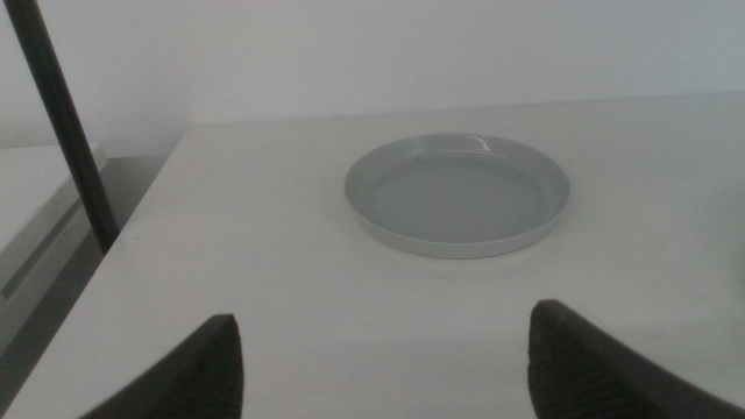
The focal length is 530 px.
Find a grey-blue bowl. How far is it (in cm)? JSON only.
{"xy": [458, 192], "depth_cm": 46.6}
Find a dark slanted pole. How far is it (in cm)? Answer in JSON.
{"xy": [58, 116], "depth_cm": 38.8}
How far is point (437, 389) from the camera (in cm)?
29.0
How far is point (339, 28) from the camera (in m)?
0.576
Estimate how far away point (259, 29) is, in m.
0.575
